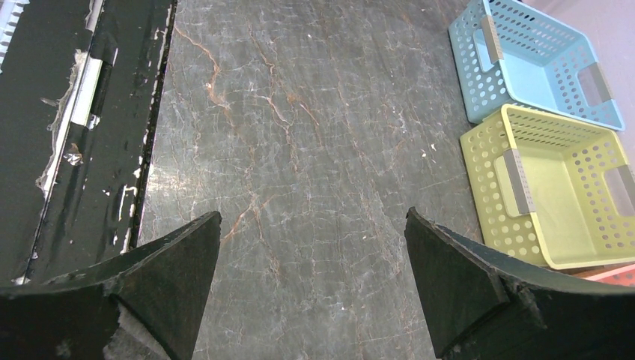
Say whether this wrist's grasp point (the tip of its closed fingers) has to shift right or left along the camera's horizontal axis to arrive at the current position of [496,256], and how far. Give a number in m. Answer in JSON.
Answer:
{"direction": "right", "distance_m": 0.053}

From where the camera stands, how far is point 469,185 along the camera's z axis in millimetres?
463

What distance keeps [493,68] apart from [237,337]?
0.480 m

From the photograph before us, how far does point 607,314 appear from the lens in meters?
0.048

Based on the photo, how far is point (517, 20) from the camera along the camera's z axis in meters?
0.560

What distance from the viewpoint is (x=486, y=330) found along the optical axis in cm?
8.0

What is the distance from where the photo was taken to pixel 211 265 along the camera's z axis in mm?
136

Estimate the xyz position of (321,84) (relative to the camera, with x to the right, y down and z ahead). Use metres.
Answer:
(0.007, -0.121, 0.406)

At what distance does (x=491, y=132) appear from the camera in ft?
1.398

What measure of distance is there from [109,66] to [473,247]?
341mm

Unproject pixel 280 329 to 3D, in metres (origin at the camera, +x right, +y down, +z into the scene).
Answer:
(-0.032, 0.135, 0.293)

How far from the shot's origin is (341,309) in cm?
32.4

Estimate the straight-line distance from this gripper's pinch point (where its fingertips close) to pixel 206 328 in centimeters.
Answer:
18.3

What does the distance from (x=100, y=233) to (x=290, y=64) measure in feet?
0.891

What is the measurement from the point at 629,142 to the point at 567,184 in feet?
0.409

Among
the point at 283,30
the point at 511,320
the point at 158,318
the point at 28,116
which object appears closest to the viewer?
the point at 511,320

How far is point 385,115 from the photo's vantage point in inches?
17.15

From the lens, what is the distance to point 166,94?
1.045ft

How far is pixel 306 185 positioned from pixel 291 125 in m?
0.072

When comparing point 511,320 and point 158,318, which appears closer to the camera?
point 511,320

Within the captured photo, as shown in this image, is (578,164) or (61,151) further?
(578,164)

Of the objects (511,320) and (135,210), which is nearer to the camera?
(511,320)

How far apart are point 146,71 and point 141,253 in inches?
11.10

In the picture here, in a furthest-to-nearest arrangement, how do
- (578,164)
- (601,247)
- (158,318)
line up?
(578,164) → (601,247) → (158,318)

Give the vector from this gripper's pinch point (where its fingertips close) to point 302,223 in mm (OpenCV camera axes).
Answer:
(-12, 27, 186)

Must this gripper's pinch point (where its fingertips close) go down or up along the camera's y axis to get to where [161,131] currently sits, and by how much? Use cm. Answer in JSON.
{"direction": "up", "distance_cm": 6.3}

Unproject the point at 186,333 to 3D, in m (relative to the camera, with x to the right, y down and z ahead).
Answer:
(-0.044, 0.051, 0.109)
